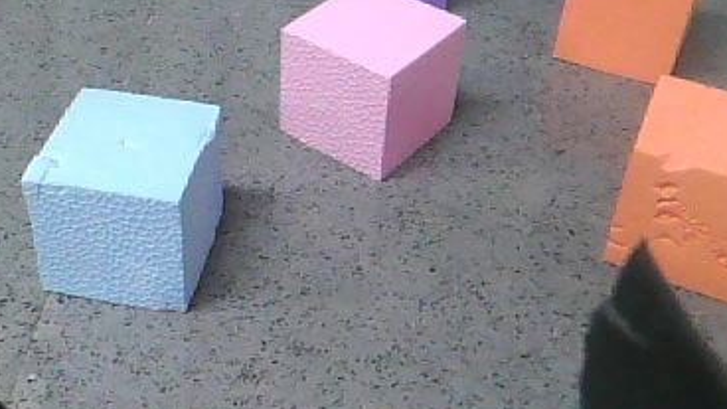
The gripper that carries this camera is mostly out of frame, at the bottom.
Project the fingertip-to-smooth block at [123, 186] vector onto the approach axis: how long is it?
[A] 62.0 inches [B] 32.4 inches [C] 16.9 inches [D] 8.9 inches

D

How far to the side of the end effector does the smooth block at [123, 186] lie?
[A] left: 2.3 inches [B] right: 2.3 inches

A

